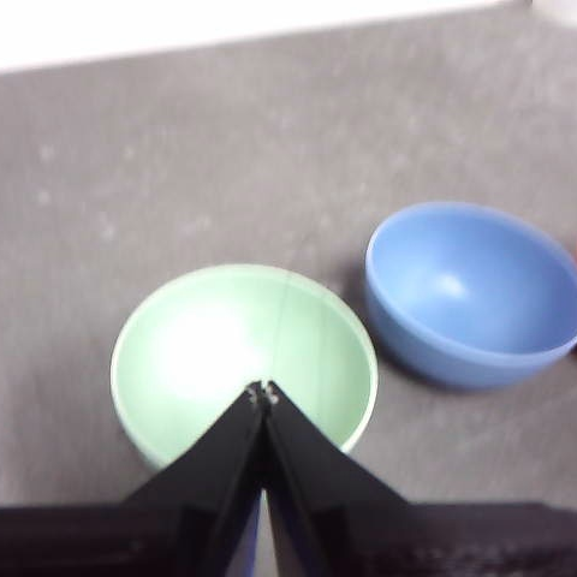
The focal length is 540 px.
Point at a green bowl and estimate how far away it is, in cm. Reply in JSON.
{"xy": [242, 360], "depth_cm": 38.3}
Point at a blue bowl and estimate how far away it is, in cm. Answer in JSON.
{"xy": [476, 292], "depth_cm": 44.0}
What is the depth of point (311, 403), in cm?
35.5
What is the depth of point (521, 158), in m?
0.621
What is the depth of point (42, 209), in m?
0.506
